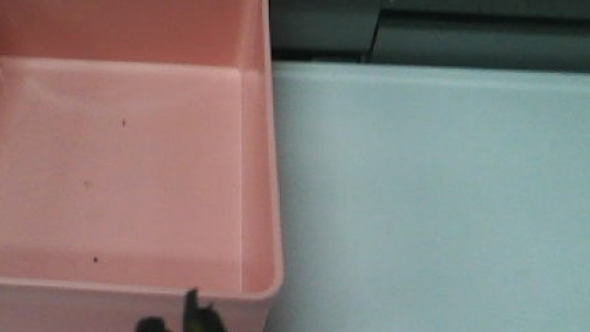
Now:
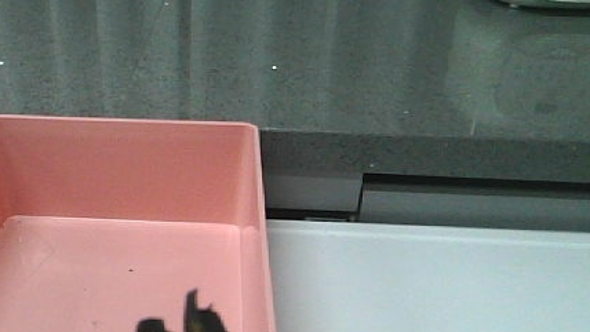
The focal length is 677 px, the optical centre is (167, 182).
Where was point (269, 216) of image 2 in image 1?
[274, 59]
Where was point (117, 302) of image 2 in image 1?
[110, 157]
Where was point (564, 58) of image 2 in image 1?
out of view
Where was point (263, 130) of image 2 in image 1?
out of view
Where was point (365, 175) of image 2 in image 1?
[383, 11]
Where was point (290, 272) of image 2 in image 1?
[294, 121]
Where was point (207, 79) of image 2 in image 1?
out of view
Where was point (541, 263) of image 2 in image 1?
[562, 109]
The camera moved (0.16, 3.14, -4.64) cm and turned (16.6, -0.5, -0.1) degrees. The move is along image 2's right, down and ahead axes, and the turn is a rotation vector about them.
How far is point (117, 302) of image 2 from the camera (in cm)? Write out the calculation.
Same point in image 1: (110, 157)
Lens distortion: small
With the camera's turn undone = (110, 157) rotated by (-16.6, 0.5, 0.1) degrees = (114, 357)
Shift in y = 357 - 302 = 55 px
Pixels from centre = 357 - 182 = 175 px
Depth = (focal length * move down - pixels from centre * move ahead) / shift = (677 * 3.14 - 175 * (-4.64)) / 55 = (2125.78 - (-812)) / 55 = 2937.78 / 55 = 53.4 cm
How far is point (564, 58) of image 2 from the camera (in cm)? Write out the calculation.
Same point in image 1: out of view, so can't triangulate
Estimated depth ~ 76.4 cm
